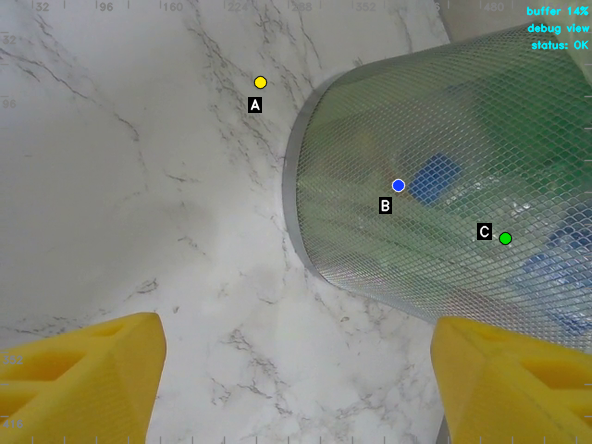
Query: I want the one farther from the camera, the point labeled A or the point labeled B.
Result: When the point labeled A and the point labeled B are compared by camera distance, the farther is the point labeled A.
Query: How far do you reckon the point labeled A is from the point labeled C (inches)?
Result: The point labeled A and the point labeled C sit about 7.7 in from each other.
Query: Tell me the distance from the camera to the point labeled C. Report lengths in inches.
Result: The distance from the camera to the point labeled C is 7.0 in.
